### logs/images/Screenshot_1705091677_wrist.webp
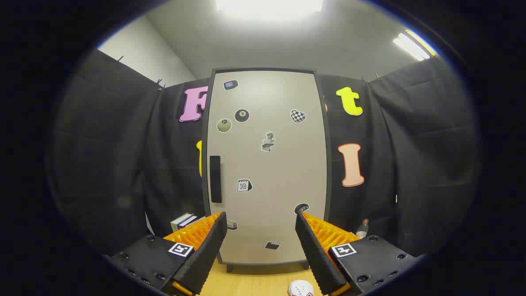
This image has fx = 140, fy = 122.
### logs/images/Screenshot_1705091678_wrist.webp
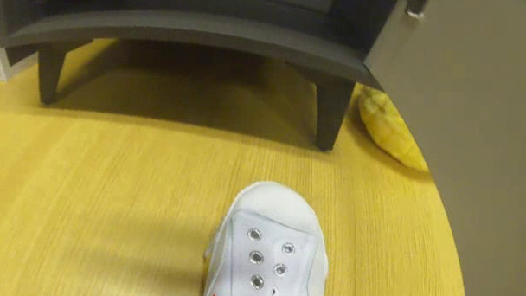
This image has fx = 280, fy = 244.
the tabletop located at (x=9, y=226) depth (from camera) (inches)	5.7
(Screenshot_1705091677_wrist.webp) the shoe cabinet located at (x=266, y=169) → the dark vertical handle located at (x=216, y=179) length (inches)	5.9
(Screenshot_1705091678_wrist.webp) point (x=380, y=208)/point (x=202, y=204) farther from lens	point (x=380, y=208)
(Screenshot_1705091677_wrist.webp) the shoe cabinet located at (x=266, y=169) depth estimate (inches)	16.2
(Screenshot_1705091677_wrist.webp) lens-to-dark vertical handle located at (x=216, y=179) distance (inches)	15.5
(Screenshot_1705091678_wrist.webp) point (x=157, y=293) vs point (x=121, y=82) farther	point (x=121, y=82)
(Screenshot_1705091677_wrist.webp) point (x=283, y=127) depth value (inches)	16.9
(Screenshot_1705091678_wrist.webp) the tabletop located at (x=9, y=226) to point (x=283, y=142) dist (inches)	10.0
